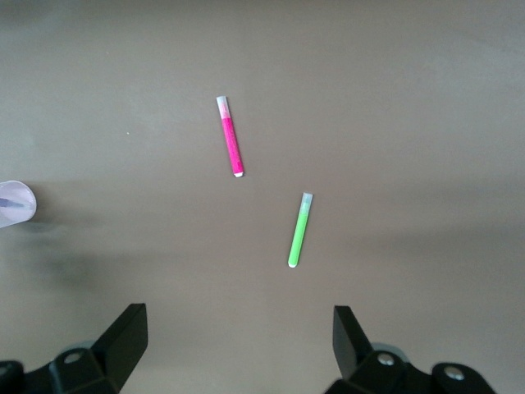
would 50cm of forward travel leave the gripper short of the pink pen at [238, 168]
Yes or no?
No
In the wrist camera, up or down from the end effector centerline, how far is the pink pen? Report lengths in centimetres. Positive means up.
6.6
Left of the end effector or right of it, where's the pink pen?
left
